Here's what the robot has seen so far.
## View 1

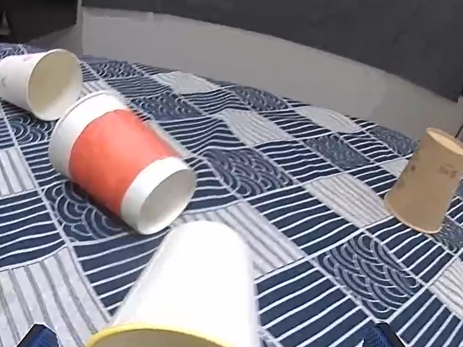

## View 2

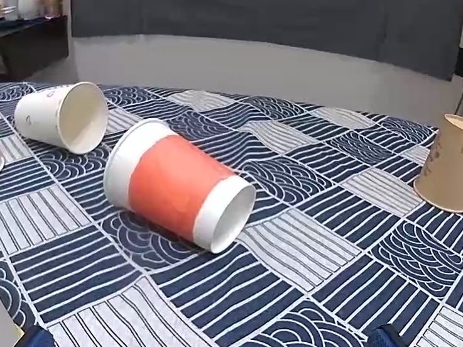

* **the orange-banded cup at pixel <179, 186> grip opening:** 2.4 inches
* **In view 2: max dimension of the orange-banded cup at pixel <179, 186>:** 4.3 inches
